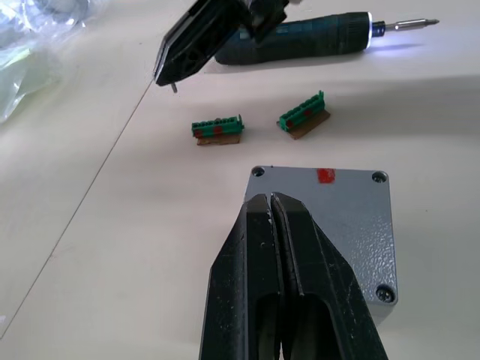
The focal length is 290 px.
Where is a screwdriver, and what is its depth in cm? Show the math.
Position in the image: (347, 33)
Edges: (323, 17), (329, 55)
Apparent span = sqrt((329 - 323)^2 + (55 - 17)^2) = 38 px
Physical span ≈ 3.8 cm
Depth = focal length * physical span / apparent span = 290 * 3.8 / 38 = 29.0 cm
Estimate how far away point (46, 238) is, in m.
0.252
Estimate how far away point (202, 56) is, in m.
0.214
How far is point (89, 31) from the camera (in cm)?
50.0
